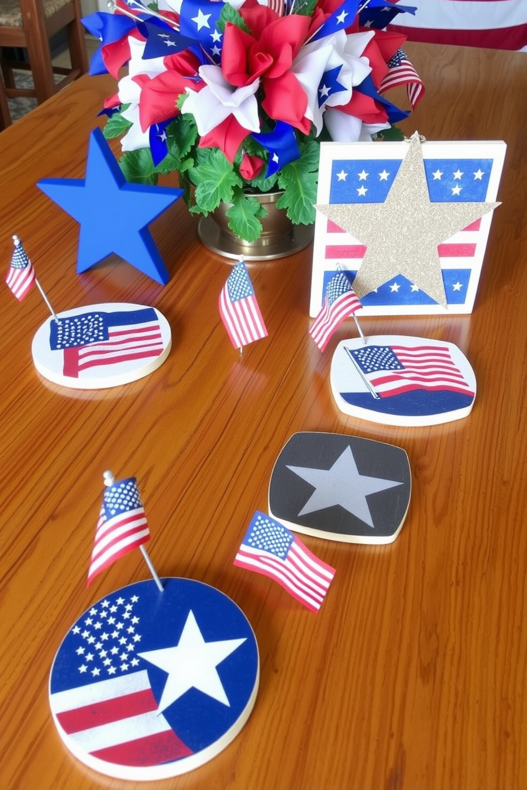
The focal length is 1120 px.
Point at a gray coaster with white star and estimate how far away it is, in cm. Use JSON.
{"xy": [341, 487], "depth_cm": 69.3}
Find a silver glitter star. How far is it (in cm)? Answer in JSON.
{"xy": [404, 230], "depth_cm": 79.6}
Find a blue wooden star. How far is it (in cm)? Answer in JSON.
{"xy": [113, 211], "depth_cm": 84.4}
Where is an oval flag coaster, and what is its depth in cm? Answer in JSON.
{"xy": [155, 679], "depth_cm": 60.6}
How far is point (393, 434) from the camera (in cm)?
73.8
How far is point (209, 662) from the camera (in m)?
0.612
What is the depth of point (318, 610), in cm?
64.0
